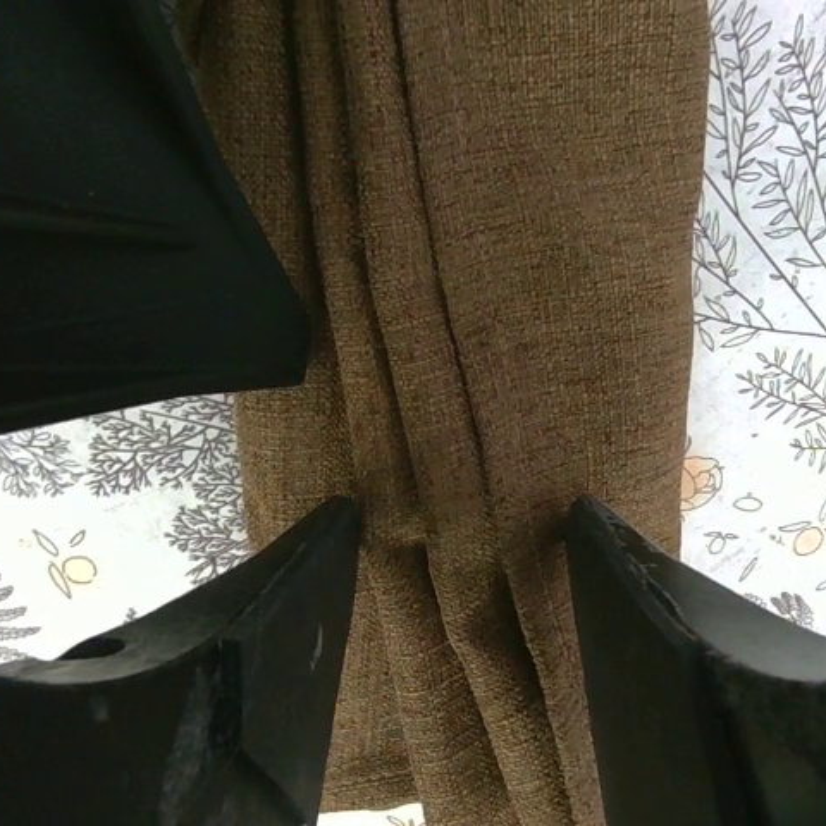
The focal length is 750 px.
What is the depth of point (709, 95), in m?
0.151
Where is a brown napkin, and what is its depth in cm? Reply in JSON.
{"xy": [460, 136], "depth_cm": 12.7}
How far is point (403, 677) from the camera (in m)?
0.154
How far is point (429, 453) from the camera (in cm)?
14.0
